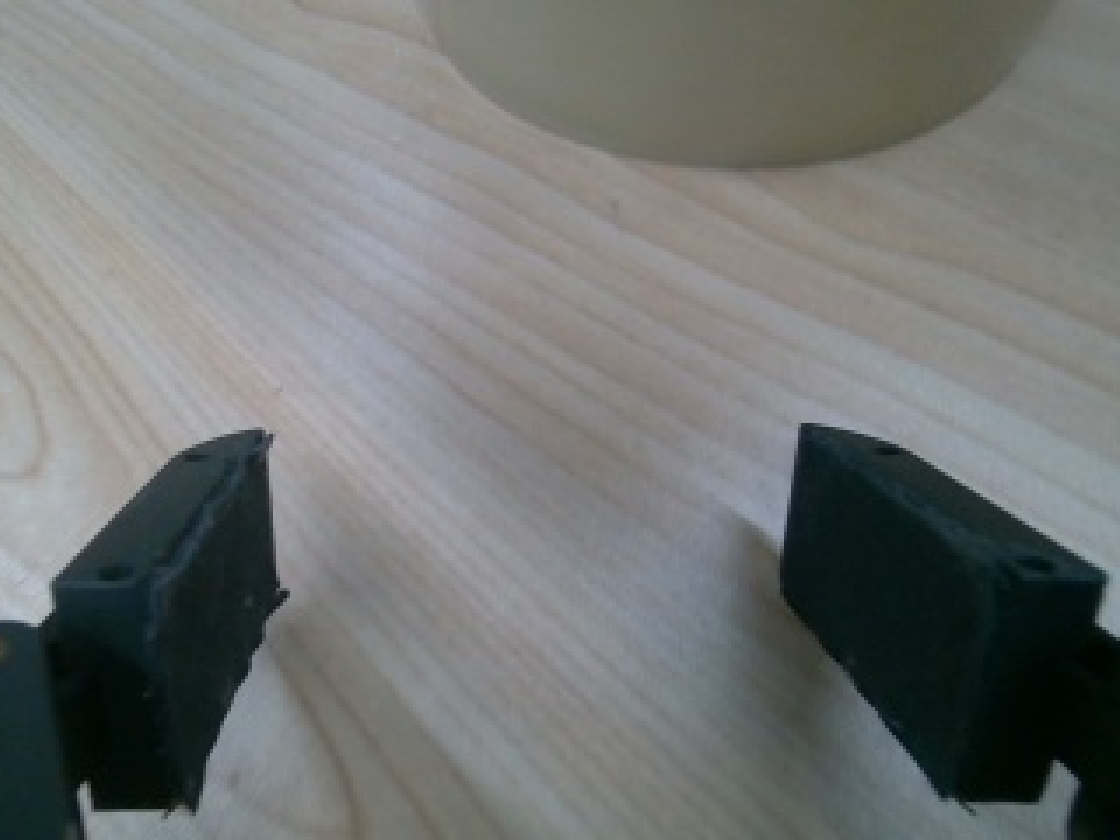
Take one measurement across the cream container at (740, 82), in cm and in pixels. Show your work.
Physical span: about 9.9 cm
Opposite edges: (474, 84), (995, 84)
Span in pixels = 995 - 474 = 521 px
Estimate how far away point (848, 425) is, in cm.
11.5
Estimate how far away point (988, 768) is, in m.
0.063
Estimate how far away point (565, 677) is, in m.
0.101
